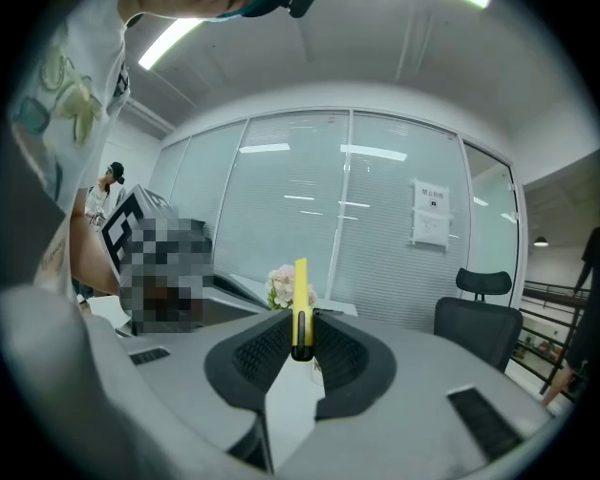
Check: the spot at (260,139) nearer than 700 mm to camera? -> no
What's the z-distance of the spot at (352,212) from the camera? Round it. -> 101 cm
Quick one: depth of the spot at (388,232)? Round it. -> 94 cm
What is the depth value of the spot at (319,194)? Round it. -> 107 cm
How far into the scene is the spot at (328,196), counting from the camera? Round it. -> 105 cm
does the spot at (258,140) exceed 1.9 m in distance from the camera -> no
